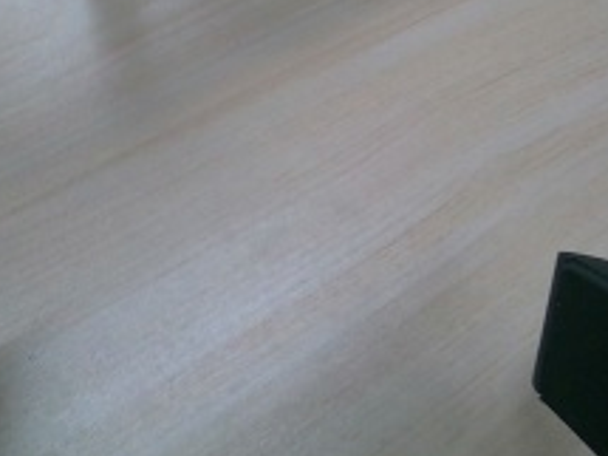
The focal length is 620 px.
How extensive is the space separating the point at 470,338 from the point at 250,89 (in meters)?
0.081

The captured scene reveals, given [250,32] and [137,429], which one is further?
[250,32]

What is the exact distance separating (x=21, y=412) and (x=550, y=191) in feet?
0.441

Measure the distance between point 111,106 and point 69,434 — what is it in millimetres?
81

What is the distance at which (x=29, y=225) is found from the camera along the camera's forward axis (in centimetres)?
13.0

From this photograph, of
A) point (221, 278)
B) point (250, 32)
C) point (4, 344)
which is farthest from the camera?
point (250, 32)

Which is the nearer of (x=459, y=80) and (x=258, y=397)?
(x=258, y=397)

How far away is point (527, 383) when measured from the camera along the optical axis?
0.455 ft

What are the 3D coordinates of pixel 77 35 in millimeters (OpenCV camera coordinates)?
(-62, -53, 160)

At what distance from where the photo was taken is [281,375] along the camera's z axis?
0.412 feet

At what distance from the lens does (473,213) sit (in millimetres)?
157

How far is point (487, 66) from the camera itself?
0.603ft

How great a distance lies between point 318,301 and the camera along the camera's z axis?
136mm

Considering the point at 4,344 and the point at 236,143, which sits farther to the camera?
the point at 236,143

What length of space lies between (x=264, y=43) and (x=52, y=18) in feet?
0.195

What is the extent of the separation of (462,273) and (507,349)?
0.062ft

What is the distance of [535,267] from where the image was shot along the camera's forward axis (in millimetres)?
154

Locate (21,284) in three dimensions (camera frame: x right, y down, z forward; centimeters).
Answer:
(-6.0, 1.2, 12.3)

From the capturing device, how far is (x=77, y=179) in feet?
0.453

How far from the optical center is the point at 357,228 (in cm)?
14.8

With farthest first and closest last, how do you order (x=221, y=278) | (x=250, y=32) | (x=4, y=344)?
(x=250, y=32) → (x=221, y=278) → (x=4, y=344)

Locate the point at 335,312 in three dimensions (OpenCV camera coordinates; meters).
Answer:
(0.006, 0.018, 0.135)

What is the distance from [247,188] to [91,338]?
0.167ft
